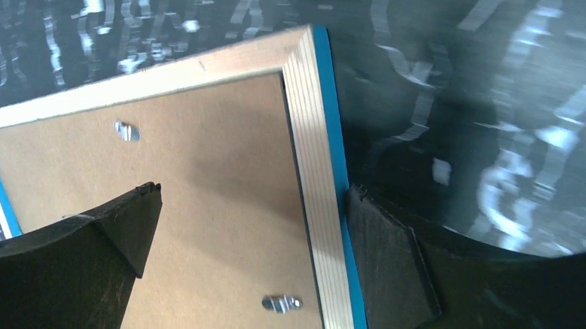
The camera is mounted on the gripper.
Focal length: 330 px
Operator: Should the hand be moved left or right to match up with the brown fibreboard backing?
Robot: left
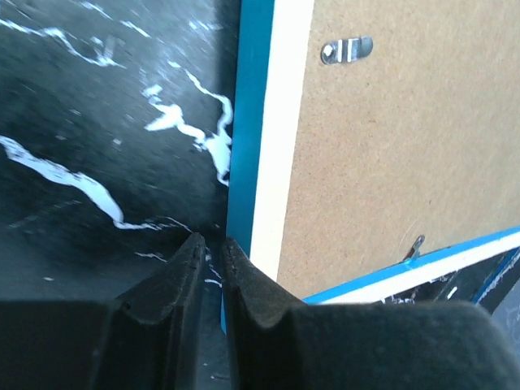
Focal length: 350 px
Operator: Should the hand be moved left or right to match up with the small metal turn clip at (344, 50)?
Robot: right
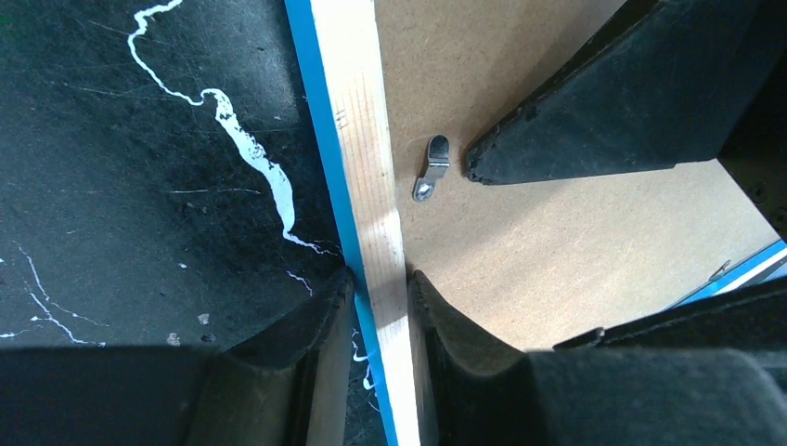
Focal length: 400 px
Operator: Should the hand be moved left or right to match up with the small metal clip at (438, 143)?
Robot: right
